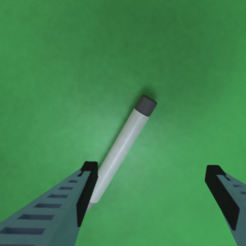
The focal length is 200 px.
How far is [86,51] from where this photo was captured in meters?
0.164

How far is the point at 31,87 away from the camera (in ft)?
0.570

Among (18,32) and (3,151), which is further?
(3,151)

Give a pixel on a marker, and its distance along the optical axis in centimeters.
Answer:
[122,146], 16.8 centimeters

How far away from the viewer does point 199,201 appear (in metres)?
0.196

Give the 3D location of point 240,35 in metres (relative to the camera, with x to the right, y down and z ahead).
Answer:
(0.095, -0.071, 0.154)

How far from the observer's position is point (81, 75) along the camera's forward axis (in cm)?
16.9

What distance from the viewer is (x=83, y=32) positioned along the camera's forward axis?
6.30 inches

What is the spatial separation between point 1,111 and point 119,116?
0.329 ft

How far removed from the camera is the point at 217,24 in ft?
0.501

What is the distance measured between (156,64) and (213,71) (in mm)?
48

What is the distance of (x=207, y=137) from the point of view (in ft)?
0.583

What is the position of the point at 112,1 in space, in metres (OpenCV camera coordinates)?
(-0.008, -0.092, 0.153)

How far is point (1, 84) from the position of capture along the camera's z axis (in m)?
0.174

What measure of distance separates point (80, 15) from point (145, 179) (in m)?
0.151

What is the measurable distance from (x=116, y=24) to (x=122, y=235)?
202 mm
